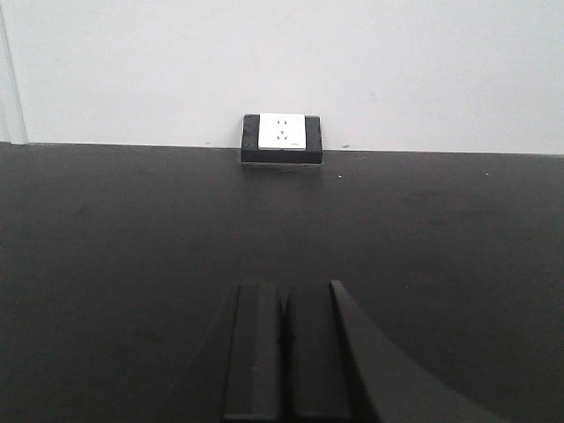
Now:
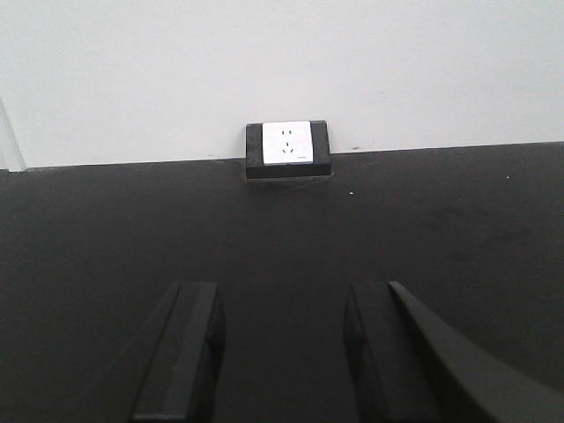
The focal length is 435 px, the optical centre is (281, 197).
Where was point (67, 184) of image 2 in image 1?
[67, 155]
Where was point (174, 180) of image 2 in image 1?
[171, 158]
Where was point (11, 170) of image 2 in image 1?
[12, 142]
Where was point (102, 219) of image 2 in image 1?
[99, 180]
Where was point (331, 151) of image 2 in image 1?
[323, 145]
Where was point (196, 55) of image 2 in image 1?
[203, 44]
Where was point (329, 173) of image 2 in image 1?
[319, 161]
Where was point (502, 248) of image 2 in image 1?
[479, 221]
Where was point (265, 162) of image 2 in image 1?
[260, 146]
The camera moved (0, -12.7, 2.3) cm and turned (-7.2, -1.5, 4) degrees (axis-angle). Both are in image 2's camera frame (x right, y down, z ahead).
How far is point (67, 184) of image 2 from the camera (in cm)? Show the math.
Same point in image 1: (67, 155)
Lens distortion: small
Without the rotation = (67, 155) rotated by (7.2, 1.5, -4) degrees = (73, 115)
Shift in y = 115 − 184 = -69 px
Pixels from centre = 115 − 197 = -82 px
Depth = (focal length × move down − pixels from centre × move ahead) / shift = (435 × (-12.7) − (-82) × 2.3) / (-69) = (-5524.5 − (-188.6)) / (-69) = -5335.9 / (-69) = 77.3 cm
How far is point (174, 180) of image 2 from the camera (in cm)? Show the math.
Same point in image 1: (171, 158)
Lens distortion: small
Without the rotation = (171, 158) rotated by (7.2, 1.5, -4) degrees = (177, 110)
Shift in y = 110 − 180 = -70 px
Pixels from centre = 110 − 197 = -87 px
Depth = (focal length × move down − pixels from centre × move ahead) / shift = (435 × (-12.7) − (-87) × 2.3) / (-70) = (-5524.5 − (-200.1)) / (-70) = -5324.4 / (-70) = 76.1 cm
